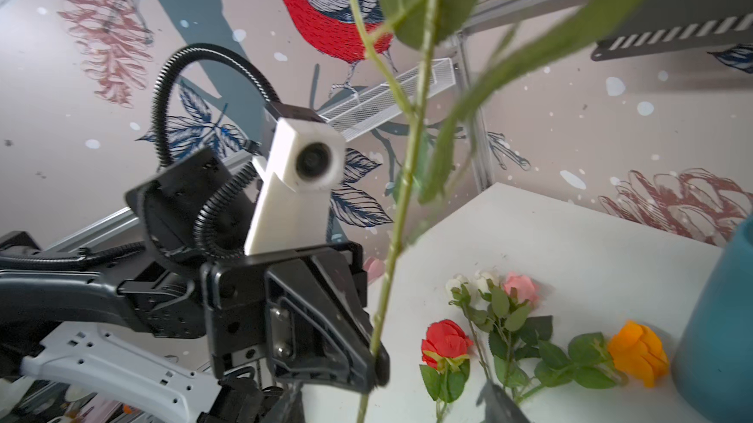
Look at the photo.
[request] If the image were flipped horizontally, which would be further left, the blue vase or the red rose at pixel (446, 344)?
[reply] The blue vase.
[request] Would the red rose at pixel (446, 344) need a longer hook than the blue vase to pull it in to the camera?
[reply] Yes.
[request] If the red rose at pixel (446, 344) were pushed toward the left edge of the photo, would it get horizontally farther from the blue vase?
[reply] Yes.
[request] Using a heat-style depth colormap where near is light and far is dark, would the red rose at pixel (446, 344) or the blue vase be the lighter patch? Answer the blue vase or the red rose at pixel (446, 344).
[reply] The blue vase.
